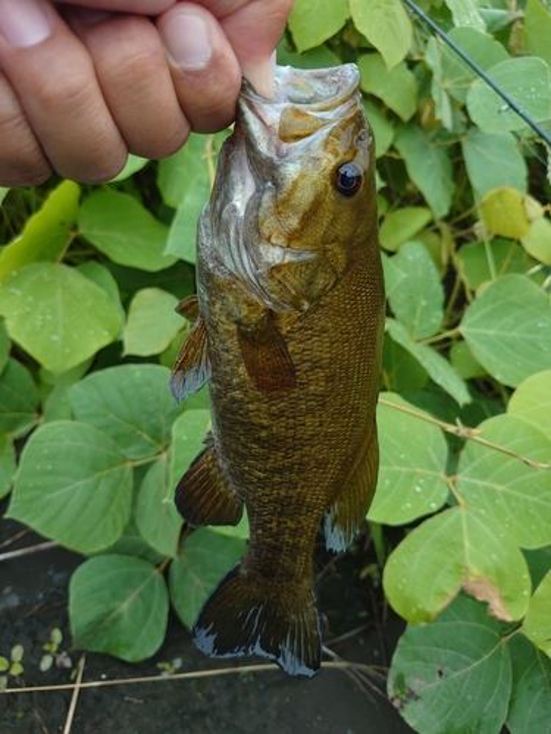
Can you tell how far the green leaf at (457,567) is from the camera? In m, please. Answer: 0.390
